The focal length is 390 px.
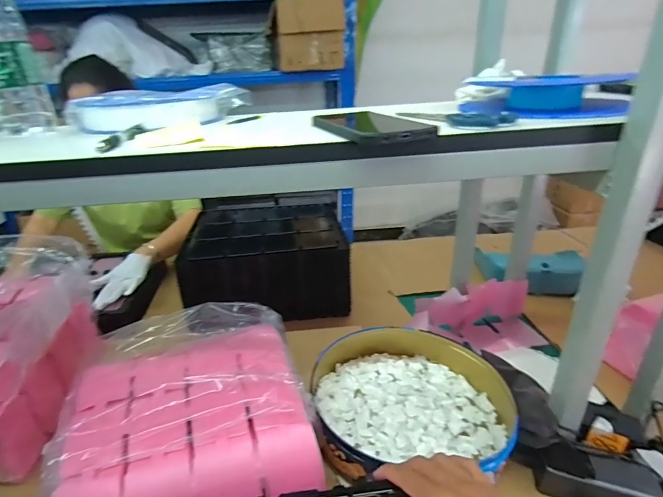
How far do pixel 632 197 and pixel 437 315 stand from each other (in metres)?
0.469

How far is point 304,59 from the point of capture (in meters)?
1.784

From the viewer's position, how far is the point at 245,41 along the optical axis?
78.07 inches

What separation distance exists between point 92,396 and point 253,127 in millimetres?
471

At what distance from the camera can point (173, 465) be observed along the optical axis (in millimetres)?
476

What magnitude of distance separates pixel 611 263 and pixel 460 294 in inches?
14.71

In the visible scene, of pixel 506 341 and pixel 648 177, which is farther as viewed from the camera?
pixel 506 341

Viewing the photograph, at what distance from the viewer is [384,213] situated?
2905 mm

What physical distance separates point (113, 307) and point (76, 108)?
485 millimetres

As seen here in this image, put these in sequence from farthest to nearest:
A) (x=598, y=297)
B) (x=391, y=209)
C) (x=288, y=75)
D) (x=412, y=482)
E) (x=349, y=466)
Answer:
1. (x=391, y=209)
2. (x=288, y=75)
3. (x=349, y=466)
4. (x=598, y=297)
5. (x=412, y=482)

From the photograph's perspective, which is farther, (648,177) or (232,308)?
(232,308)

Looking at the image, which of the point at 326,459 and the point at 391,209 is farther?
the point at 391,209

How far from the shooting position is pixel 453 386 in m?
0.697

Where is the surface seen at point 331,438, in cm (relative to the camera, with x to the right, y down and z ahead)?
(-0.1, 26.2, 54.2)

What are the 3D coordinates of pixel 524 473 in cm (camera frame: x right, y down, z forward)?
(27.1, 31.9, 57.9)

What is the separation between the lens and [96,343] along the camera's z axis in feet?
2.558

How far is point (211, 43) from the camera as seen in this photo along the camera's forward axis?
78.18 inches

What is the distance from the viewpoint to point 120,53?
180.1 centimetres

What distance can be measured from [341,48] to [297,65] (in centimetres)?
21.2

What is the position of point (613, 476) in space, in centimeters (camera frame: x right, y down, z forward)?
(37.2, 30.3, 55.4)

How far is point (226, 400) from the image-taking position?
538 mm

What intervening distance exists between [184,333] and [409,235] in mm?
2258

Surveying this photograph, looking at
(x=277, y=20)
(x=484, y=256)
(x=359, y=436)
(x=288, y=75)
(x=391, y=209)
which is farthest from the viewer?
(x=391, y=209)
